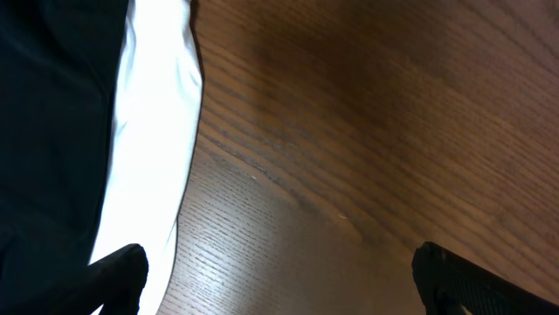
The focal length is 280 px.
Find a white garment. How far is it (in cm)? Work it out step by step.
Pixel: (158, 99)
Endpoints: (112, 149), (189, 161)
Apparent size = √((189 − 112)² + (161 − 149)²) = 78 px
Actual size ≈ 5.8 cm
Depth = focal length × actual size / apparent size = 280 × 5.8 / 78 = 20.8 cm
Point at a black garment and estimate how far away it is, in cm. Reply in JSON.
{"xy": [61, 34], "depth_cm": 19.3}
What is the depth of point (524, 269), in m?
0.24
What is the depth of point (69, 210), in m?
0.21
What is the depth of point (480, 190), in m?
0.23
